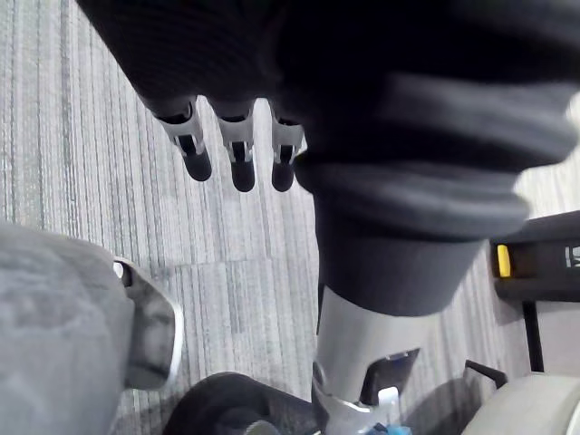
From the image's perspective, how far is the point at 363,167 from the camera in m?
0.061

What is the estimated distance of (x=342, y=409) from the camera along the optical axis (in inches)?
3.79

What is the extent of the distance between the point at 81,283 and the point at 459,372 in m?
1.033

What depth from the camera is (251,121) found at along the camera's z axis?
148 millimetres

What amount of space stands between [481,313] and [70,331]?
114.9 cm

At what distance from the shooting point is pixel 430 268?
6.9cm

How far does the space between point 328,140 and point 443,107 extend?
2.4 centimetres

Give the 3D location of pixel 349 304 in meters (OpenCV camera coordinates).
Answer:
(0.014, 0.021, 0.075)

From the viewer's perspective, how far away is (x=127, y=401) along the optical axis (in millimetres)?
389

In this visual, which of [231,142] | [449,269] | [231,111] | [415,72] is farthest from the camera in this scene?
[231,142]

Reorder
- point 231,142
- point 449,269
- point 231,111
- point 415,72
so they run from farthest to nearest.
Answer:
point 231,142 → point 231,111 → point 449,269 → point 415,72

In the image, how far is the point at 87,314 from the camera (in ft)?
0.370

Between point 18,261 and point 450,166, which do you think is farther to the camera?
point 18,261

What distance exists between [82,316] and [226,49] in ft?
0.371

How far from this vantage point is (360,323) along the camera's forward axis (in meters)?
0.075

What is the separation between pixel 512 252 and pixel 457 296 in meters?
0.464

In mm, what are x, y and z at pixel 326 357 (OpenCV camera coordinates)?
(9, 41, 87)

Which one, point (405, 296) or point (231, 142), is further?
point (231, 142)

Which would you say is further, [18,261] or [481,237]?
[18,261]

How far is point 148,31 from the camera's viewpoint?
0.214 ft

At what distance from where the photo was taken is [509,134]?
2.09 inches

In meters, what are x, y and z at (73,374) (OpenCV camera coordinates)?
(-0.081, 0.053, 0.098)

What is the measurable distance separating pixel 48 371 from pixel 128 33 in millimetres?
104
